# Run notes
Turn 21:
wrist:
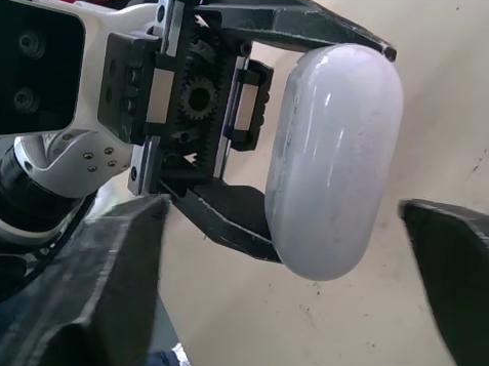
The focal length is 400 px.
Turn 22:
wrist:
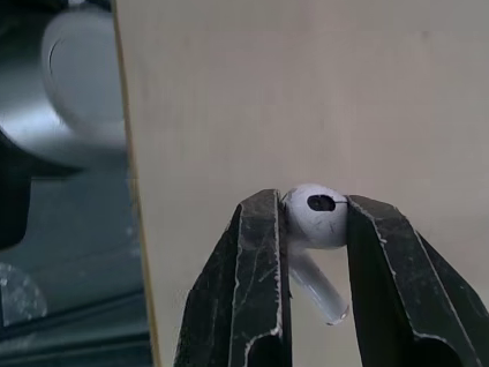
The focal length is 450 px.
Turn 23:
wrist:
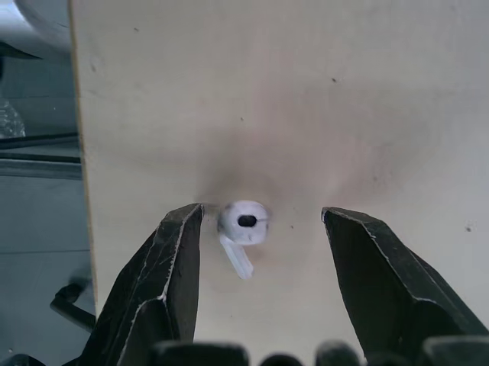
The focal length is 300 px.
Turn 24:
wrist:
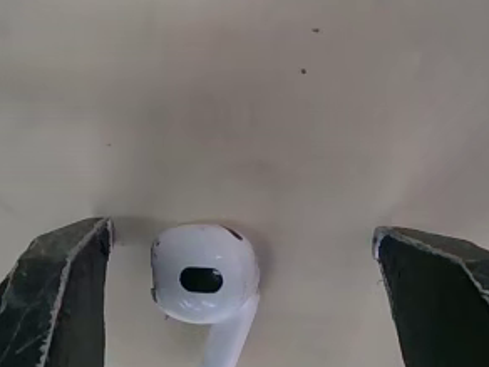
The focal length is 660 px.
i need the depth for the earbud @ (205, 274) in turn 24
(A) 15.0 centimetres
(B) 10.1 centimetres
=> (B) 10.1 centimetres
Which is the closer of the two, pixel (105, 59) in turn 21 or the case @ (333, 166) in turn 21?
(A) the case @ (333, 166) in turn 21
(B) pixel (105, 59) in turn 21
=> (A) the case @ (333, 166) in turn 21
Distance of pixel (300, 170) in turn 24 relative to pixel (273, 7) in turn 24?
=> 2.4 centimetres
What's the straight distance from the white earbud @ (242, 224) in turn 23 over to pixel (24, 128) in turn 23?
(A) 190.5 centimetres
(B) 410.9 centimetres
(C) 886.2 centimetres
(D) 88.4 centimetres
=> (D) 88.4 centimetres
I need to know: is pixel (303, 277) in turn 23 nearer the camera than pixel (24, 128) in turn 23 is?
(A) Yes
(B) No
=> (A) Yes
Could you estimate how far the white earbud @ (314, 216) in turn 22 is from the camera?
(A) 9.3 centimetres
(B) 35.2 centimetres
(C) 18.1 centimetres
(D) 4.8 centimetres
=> (A) 9.3 centimetres
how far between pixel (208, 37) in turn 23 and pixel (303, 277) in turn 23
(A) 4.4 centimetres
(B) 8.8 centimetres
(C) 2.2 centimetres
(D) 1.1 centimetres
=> (B) 8.8 centimetres
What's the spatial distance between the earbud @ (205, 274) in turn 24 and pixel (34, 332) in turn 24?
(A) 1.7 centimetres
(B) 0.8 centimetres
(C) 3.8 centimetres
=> (C) 3.8 centimetres
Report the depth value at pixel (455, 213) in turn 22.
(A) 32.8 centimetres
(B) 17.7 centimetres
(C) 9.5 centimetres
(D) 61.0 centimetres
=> (C) 9.5 centimetres
